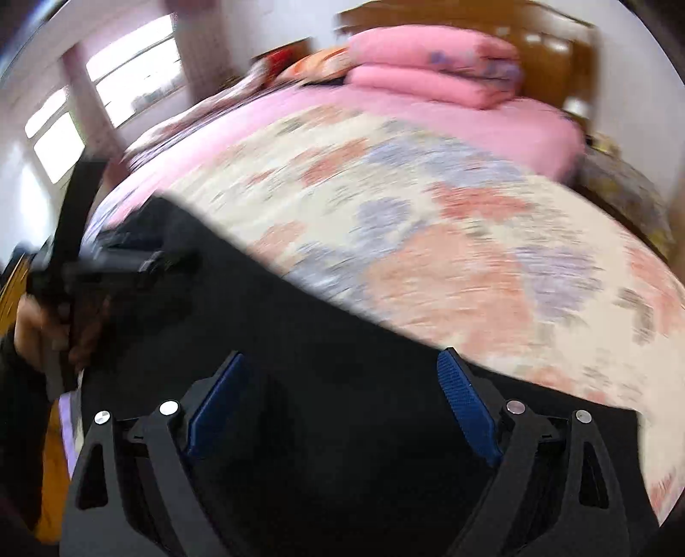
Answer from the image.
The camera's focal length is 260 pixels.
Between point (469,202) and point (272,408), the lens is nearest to point (272,408).
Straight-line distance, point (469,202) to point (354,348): 17.0 cm.
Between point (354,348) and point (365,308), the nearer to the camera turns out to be point (354,348).
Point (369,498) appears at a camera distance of 9.2 cm.
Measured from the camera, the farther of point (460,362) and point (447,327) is point (447,327).
